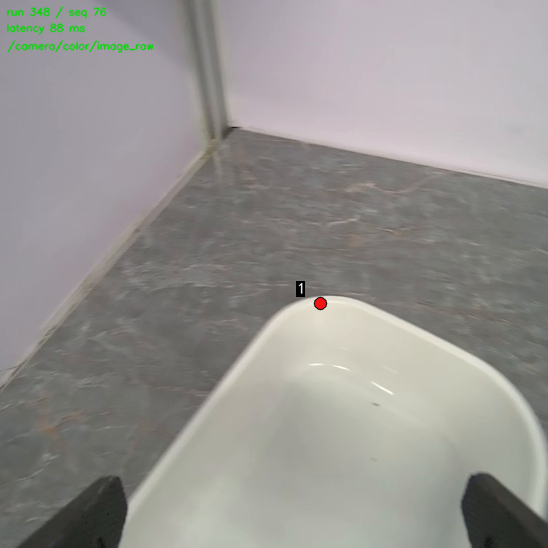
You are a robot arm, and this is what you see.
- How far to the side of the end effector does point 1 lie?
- Right 26mm.
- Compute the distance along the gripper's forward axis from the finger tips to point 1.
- 148mm.
